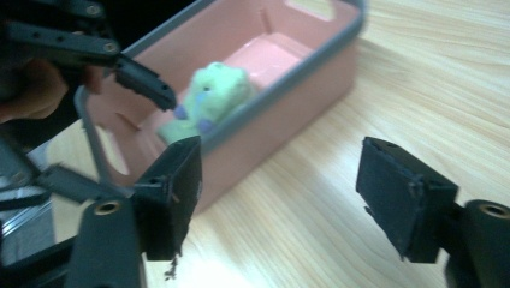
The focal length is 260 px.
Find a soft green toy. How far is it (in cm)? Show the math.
Location: (219, 95)
Edge pixels: (161, 137), (240, 69)
Apparent span = sqrt((240 - 161)^2 + (137 - 69)^2) = 104 px
Real span ≈ 11.0 cm
Depth = focal length * real span / apparent span = 260 * 11.0 / 104 = 27.5 cm
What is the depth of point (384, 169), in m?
0.087
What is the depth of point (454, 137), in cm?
22.5
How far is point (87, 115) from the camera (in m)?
0.263
